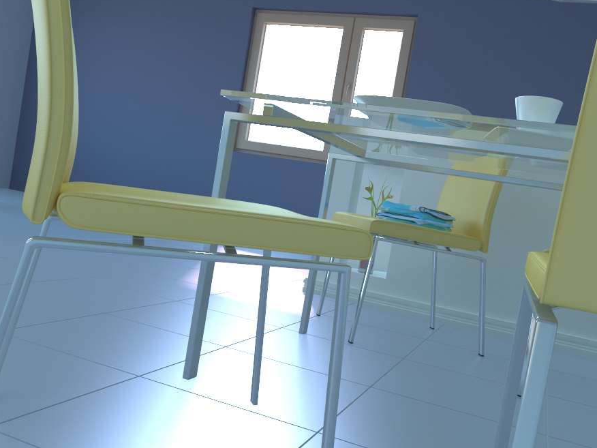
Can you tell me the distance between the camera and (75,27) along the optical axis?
603cm

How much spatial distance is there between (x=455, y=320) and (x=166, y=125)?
12.8 ft

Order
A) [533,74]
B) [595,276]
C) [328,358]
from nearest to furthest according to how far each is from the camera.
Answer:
1. [595,276]
2. [328,358]
3. [533,74]

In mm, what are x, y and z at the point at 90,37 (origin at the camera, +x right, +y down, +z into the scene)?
(-2023, -1822, 5950)

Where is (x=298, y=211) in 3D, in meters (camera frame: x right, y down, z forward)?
(0.00, -0.10, 5.08)

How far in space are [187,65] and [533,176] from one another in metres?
3.94

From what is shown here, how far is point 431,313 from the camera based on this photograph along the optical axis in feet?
7.44

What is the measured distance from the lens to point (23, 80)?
6.24 metres

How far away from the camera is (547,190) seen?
2307 mm

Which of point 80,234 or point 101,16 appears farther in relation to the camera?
point 101,16

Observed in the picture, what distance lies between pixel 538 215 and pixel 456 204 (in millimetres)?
424

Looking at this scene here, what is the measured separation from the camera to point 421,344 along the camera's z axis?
1.98 meters

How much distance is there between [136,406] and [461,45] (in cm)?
421

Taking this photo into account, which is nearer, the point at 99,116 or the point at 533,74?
the point at 533,74

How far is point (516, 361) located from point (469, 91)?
3825 mm

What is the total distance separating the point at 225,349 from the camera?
152 cm

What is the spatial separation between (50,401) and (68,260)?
1.54m

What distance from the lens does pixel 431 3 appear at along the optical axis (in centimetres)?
469

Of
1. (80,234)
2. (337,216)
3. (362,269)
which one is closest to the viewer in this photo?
(337,216)

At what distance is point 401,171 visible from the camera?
289 centimetres

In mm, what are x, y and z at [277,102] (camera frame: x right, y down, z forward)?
(-40, -232, 1159)

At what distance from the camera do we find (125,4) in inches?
229

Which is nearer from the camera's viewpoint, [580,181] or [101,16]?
[580,181]
